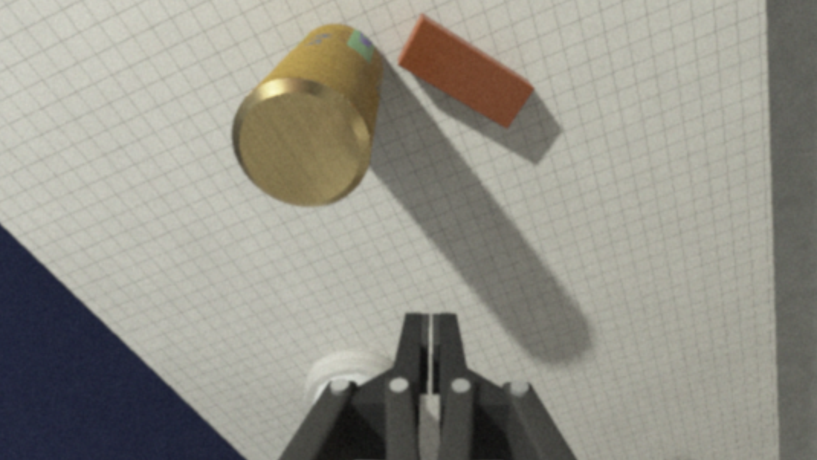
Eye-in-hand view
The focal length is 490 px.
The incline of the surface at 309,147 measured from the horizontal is 0°.
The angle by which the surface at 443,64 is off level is 0°.
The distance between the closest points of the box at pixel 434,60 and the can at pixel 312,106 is 0.010 m.
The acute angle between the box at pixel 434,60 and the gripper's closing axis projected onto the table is 30°.
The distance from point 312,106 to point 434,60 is 0.122 m.
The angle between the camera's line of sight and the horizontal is 59°.
